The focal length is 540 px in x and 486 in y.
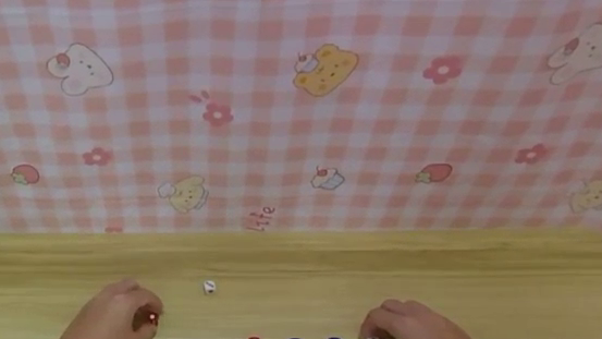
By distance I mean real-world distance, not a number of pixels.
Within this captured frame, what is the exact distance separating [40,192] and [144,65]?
0.880 feet

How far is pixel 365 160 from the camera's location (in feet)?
2.299

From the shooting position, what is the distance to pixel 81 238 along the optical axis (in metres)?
0.733

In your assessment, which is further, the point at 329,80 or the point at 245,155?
the point at 245,155

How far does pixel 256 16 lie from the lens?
1.745ft

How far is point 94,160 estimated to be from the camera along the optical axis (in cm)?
63.9

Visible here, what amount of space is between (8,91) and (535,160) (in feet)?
2.020

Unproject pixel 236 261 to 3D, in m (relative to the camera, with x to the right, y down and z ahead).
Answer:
(-0.086, 0.136, 0.734)

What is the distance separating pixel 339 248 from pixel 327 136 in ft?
0.649

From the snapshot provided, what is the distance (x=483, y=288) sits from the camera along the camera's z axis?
29.71 inches

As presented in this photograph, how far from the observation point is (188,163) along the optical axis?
0.671 metres

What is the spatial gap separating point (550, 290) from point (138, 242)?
0.510 meters

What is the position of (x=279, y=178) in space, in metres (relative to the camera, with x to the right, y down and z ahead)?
(-0.028, 0.012, 0.706)

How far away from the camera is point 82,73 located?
1.754 ft

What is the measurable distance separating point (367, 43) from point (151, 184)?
323 mm

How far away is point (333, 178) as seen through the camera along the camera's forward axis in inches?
28.36

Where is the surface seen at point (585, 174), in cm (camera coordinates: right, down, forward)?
(33.1, 0.5, 77.3)

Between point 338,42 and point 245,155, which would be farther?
point 245,155

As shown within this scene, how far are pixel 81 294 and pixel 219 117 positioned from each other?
1.020 feet

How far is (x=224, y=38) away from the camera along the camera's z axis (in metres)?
0.545
